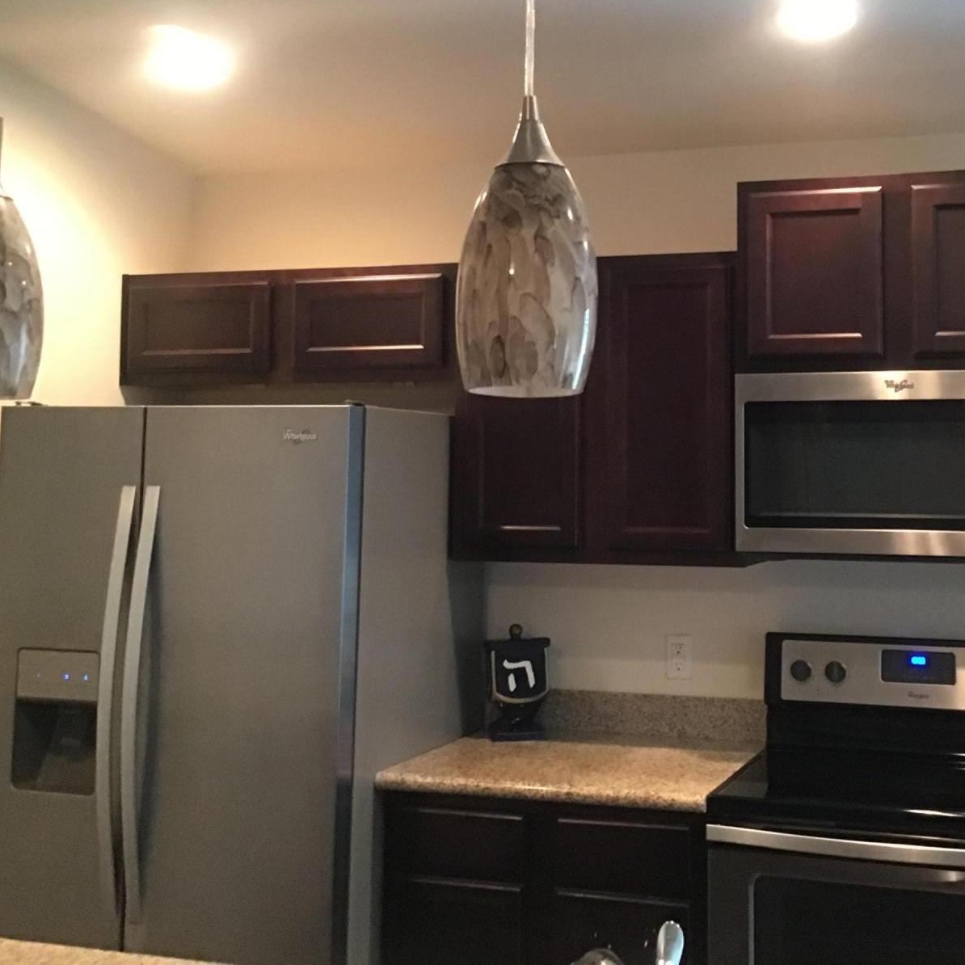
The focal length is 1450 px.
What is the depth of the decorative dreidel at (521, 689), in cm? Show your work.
Opposite edges: (516, 624), (516, 740)
True span ≈ 30.2 cm
Span in pixels = 740 - 624 = 116 px
Depth = focal length · true span / span in pixels = 1450 · 30.2 / 116 = 377.5 cm
